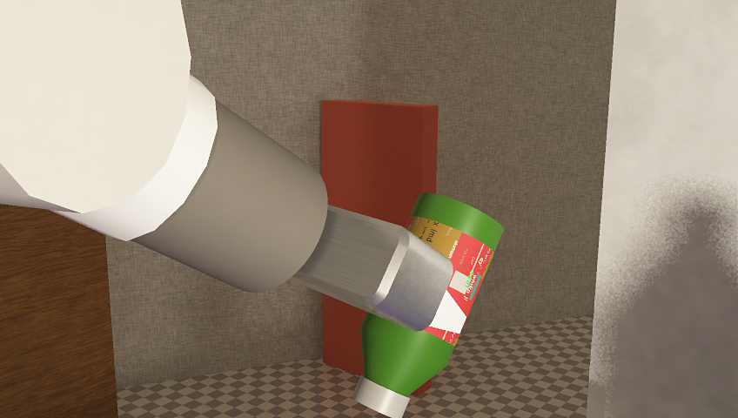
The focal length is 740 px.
Between the bottle at <430, 348> and the spot at pixel <197, 326>, the more distant from the lens is the spot at pixel <197, 326>.
Of the spot at pixel <286, 413> and the spot at pixel <109, 160>, the more distant from the viewpoint is the spot at pixel <286, 413>.
Measured point to point, the spot at pixel <208, 112> and the bottle at <430, 348> are 0.191 meters apart.
The spot at pixel <252, 167> and the spot at pixel <160, 326> sit about 2.875 meters from each other.
